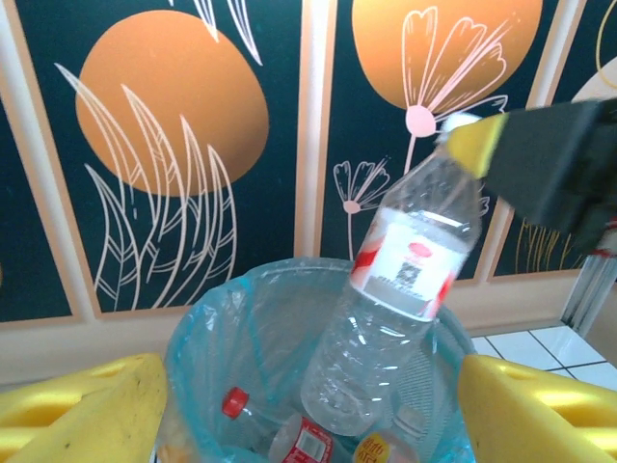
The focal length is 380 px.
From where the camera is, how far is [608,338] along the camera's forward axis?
766 millimetres

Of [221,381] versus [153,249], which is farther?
[153,249]

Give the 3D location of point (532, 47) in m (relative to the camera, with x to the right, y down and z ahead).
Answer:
(0.319, -0.262, 0.532)

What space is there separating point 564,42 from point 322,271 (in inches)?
18.90

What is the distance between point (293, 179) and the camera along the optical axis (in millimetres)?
558

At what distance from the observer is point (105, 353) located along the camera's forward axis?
2.095 feet

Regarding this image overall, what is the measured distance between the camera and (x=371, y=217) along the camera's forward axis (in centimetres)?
61.5

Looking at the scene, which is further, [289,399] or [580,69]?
[580,69]

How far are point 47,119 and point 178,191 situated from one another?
0.173 metres

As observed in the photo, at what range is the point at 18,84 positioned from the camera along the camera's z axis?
43.3 cm

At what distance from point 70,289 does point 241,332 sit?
322 mm

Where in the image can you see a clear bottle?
(405,288)

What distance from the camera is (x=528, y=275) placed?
755 millimetres

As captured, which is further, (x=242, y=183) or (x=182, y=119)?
(x=242, y=183)

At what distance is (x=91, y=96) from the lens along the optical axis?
45.3 cm

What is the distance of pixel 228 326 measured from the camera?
15.43 inches

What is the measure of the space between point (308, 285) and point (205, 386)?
15.4 cm

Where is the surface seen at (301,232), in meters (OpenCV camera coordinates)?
(-0.009, -0.001, 0.603)
